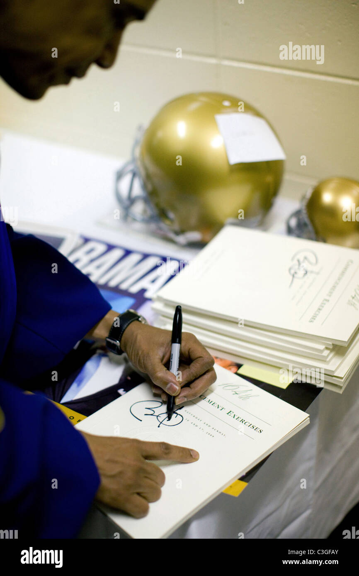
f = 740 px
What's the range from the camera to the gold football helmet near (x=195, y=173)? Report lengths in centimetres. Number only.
109.1
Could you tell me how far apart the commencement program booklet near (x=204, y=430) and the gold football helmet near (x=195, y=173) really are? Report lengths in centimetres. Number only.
42.1
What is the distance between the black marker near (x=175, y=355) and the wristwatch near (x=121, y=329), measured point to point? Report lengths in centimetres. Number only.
10.3
